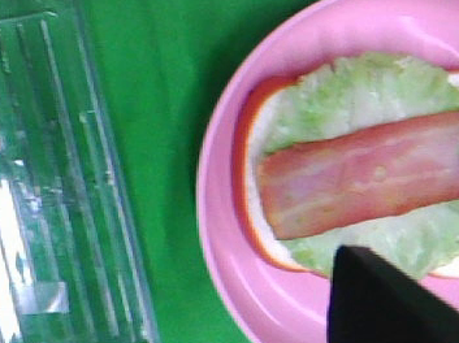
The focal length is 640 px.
What is the remaining forward travel for the fingers to reach the plate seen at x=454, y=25 in centimeters? Number only.
21.4
Could you work out how far sideways the hand must move to line up with the tray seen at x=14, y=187 in centimeters? Number only. Use signs: + is right.
-6.1
How much further along its pointing direction must the tool tip go to reach the level of the tray in centimeters? Number only.
18.1
Up or down from the gripper's aim in the wrist cam: how far to the plate in centimeters? Number only. Use signs: + is up.
+0.5
Quick one: lateral offset from the jaws to the plate in centimeters? Number only. Positive means right.
+15.7
